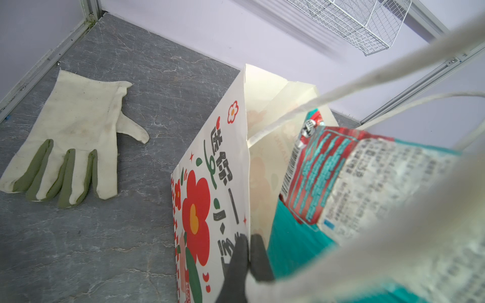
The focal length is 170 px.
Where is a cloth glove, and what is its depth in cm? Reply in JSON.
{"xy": [68, 152], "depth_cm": 28.7}
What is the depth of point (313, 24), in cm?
55.9
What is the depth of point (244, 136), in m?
0.111
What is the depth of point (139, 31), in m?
0.508
